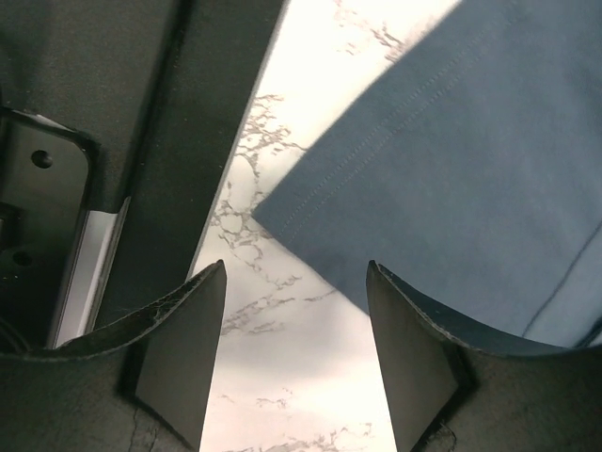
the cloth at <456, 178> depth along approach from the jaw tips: 46 mm
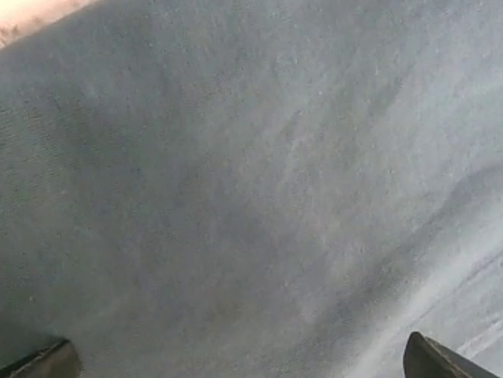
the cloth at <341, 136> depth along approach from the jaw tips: 44 mm
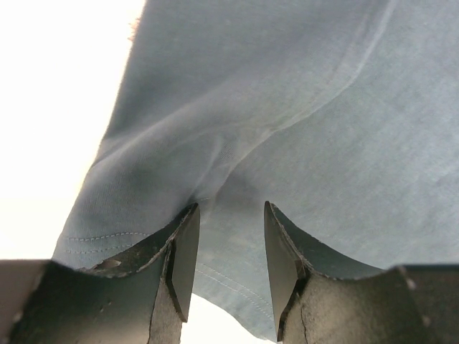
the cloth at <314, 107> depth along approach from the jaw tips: 29 mm
